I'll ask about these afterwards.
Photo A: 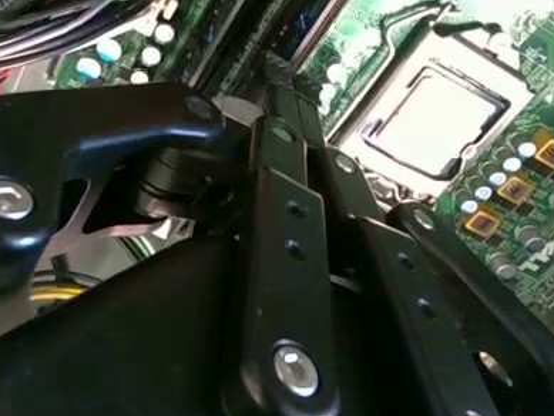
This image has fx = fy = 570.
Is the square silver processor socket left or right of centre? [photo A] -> right
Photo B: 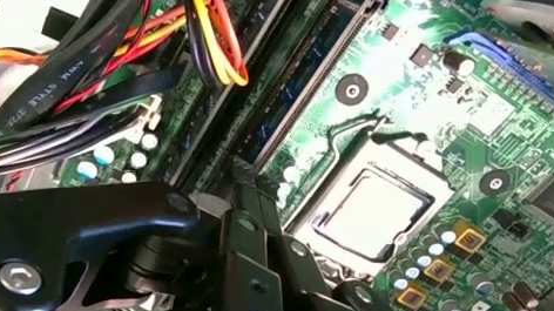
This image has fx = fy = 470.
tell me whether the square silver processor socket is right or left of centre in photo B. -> right
